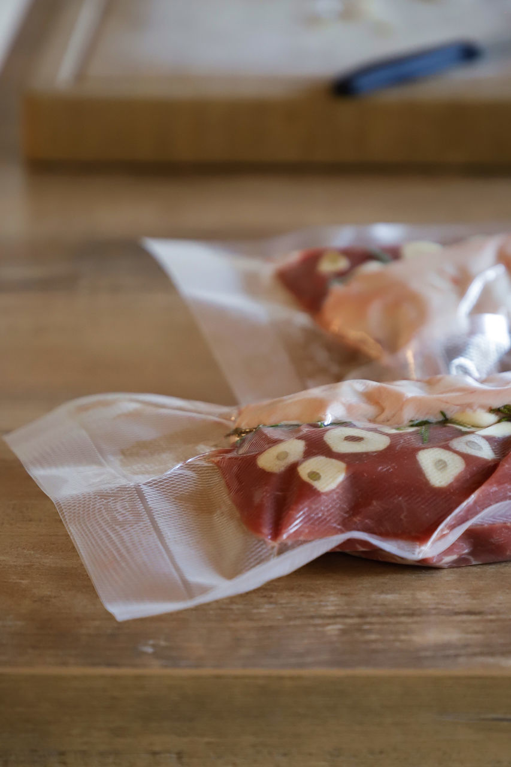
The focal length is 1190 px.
How long do you think the sliced garlic clove seen at (355, 440) is, in inches? Number only.
0.9
Now determine: the blue knife handle seen at (406, 68) or the sliced garlic clove seen at (355, 440), which is farther from the camera?
blue knife handle
